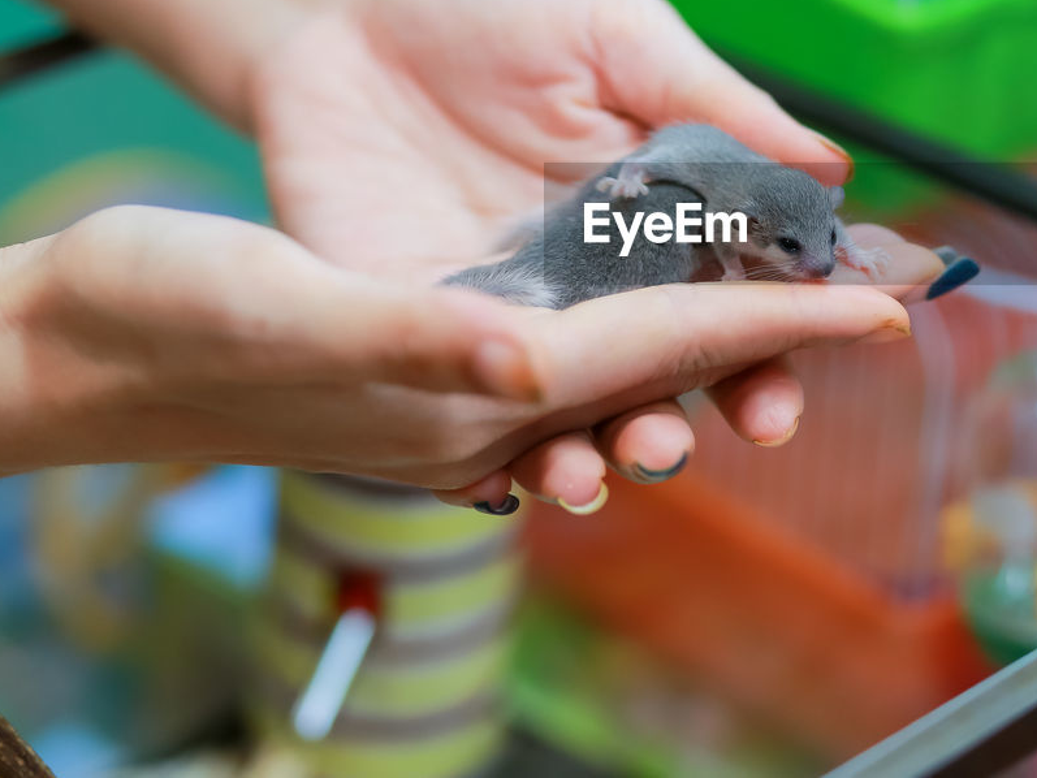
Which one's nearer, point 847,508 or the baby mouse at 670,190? the baby mouse at 670,190
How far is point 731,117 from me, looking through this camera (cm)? 59.7 cm
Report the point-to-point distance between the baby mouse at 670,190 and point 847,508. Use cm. 31.9 cm
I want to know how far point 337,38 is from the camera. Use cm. 67.3 cm
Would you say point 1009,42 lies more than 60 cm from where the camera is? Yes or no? yes
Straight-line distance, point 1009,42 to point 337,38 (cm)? 30.5 cm
